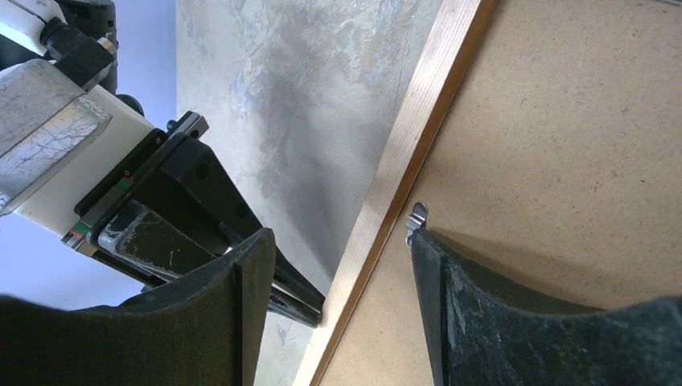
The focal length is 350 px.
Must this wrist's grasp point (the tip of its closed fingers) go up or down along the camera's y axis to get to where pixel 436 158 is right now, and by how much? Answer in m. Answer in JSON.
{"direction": "up", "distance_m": 0.031}

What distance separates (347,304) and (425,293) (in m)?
0.078

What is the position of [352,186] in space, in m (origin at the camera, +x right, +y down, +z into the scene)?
(0.003, -0.007, 0.200)

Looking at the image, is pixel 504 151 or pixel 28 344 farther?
pixel 504 151

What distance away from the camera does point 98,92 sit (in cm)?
12.2

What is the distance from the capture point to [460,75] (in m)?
0.124

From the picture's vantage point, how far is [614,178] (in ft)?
0.317

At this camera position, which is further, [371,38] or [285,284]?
[285,284]

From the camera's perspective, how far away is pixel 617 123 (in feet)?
0.307

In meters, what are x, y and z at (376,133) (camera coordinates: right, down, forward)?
(0.015, -0.033, 0.178)

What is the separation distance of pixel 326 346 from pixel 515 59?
0.185 m

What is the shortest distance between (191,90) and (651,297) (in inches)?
17.59

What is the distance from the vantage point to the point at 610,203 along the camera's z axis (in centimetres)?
9.9

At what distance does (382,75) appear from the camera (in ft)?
0.557

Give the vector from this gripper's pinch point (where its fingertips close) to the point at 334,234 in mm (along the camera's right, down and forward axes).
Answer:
(-6, 7, 70)

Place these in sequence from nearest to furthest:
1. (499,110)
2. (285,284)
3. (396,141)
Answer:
(499,110), (396,141), (285,284)

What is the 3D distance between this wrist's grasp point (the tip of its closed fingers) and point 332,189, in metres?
0.070

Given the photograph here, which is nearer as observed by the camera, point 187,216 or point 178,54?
point 187,216

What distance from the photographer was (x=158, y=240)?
14.9cm

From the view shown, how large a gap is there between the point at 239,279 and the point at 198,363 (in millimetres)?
28

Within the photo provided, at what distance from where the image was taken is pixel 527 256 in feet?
0.392

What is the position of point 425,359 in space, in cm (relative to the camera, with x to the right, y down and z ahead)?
(3.7, 7.6, 16.6)

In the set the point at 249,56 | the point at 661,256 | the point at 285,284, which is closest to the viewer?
the point at 661,256

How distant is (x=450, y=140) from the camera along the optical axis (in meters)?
0.134

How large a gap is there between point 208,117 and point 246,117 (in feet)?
0.343

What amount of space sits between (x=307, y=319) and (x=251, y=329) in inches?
4.14

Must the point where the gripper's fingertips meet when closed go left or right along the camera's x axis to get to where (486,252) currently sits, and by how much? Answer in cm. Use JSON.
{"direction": "right", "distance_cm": 5.4}
